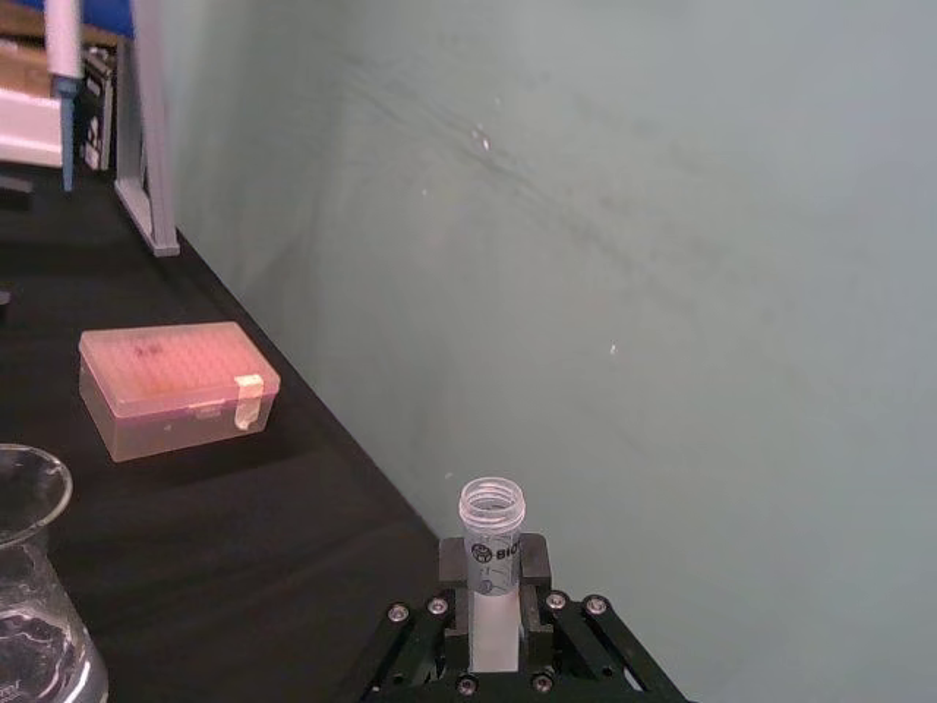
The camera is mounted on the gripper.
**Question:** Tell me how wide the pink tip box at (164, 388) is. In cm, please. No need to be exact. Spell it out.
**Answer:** Nine centimetres.

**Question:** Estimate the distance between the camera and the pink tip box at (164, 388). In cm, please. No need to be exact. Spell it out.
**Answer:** Thirty-nine centimetres.

